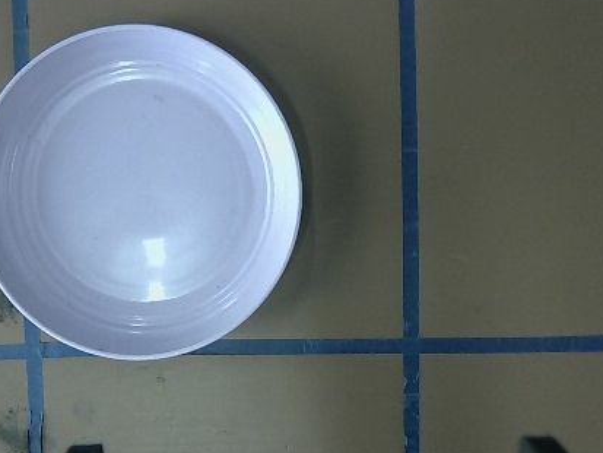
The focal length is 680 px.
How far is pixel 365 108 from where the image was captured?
42.1 centimetres

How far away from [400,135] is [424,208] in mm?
48

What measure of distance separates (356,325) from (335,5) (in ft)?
0.655

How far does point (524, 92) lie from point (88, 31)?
266 mm

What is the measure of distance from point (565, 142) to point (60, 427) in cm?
36.6

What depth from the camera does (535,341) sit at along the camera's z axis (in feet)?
1.417

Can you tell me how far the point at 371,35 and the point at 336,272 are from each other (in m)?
0.148

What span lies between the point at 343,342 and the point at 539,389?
0.125 metres

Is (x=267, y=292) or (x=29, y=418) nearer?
(x=267, y=292)

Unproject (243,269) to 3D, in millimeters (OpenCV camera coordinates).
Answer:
(-36, 27, 418)

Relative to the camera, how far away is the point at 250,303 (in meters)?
0.406

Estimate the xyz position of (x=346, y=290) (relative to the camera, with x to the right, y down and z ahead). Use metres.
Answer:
(0.028, 0.040, 0.428)

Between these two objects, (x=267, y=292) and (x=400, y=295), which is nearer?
(x=267, y=292)

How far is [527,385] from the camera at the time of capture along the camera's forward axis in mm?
434

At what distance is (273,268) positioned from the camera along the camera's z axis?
15.90 inches

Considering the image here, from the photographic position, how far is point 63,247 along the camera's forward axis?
1.376 ft

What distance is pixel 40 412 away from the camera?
1.416 feet

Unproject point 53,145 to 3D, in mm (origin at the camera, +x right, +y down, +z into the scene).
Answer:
(-155, -51, 412)

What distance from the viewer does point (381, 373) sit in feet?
1.418

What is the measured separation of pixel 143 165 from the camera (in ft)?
1.370
